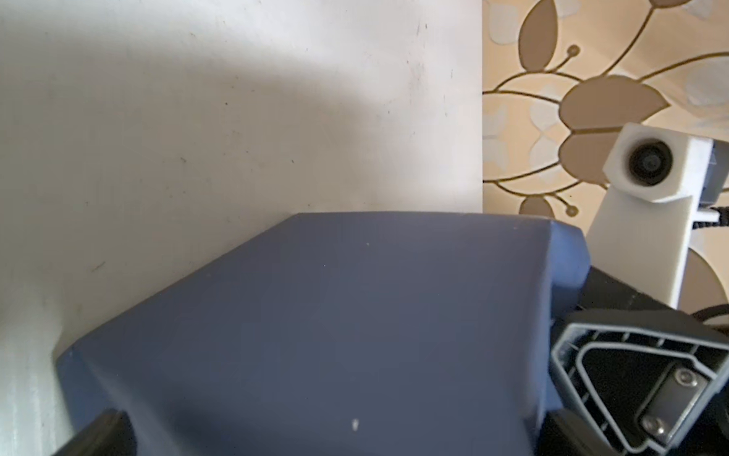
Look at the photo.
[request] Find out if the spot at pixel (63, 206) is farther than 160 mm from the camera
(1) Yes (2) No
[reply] (2) No
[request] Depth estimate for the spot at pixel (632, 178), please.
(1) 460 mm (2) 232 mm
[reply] (2) 232 mm
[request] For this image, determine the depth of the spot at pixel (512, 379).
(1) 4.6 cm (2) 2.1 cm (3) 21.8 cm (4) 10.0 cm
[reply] (4) 10.0 cm
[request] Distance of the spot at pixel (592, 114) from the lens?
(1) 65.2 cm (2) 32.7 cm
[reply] (1) 65.2 cm
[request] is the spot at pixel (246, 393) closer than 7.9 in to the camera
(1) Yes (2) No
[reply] (1) Yes
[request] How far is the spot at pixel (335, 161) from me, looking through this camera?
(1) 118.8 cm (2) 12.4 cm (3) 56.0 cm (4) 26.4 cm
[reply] (4) 26.4 cm
